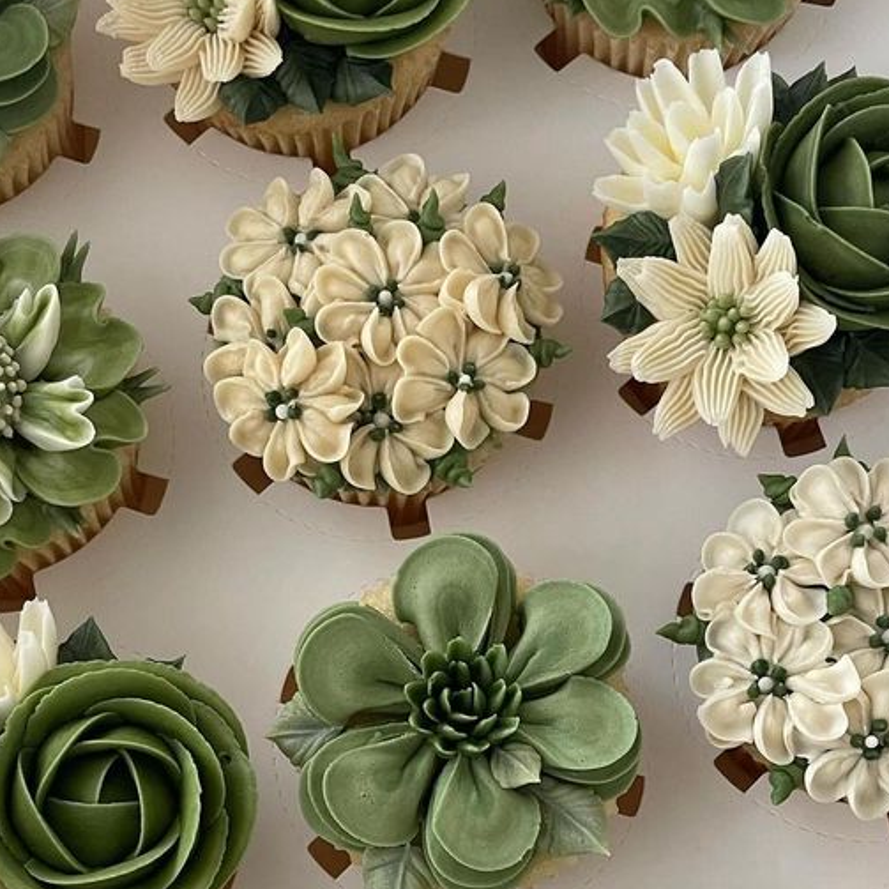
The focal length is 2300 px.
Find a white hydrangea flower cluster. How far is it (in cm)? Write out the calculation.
Location: (379, 331)
Edge pixels: (216, 402), (541, 260)
Size in the image = √((541 − 216)² + (402 − 260)²) = 355 px
Actual size ≈ 6.8 cm
Depth = focal length × actual size ÷ size in the image = 2300 × 6.8 ÷ 355 = 44.1 cm
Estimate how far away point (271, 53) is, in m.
0.45
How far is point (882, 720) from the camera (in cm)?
42.5
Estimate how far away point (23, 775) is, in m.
0.41
